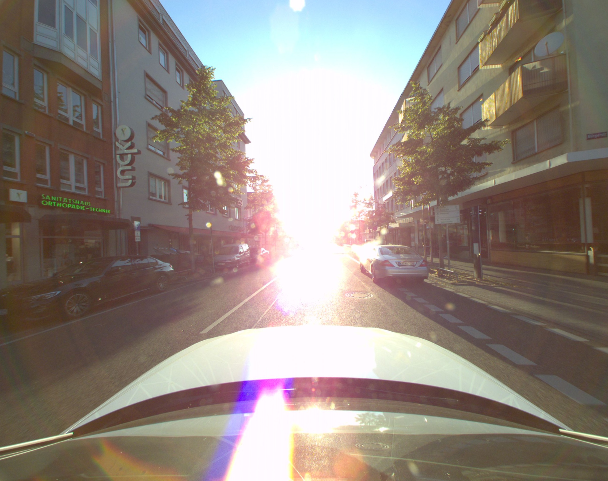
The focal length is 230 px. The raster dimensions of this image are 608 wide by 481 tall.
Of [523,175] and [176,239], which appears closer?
[523,175]

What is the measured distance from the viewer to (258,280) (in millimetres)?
9501

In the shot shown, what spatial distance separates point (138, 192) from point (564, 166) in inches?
751

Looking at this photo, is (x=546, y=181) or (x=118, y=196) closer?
(x=546, y=181)

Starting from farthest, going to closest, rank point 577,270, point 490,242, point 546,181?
point 490,242 > point 546,181 > point 577,270

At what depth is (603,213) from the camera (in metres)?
11.3

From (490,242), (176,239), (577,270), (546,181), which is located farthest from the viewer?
(176,239)

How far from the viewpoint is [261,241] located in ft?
188

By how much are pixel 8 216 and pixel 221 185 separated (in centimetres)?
721

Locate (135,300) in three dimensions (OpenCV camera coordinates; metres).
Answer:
(-5.29, 1.87, 6.97)

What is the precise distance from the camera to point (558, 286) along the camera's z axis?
23.0ft

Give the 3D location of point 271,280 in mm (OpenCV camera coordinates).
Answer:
(-1501, 1650, 9234)

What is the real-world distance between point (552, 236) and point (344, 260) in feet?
38.6

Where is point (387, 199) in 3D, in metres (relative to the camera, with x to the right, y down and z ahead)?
(11.32, -5.59, 32.67)

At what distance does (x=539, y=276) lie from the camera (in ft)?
27.3

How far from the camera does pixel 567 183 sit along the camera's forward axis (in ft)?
28.1

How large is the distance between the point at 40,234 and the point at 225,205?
6.67 meters

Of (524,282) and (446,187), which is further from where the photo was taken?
(446,187)

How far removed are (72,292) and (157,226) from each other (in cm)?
951

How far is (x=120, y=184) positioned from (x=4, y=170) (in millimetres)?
4061

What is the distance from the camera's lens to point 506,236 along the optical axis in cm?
1190

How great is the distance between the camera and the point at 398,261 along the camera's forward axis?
305 inches

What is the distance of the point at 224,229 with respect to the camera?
24.3 meters
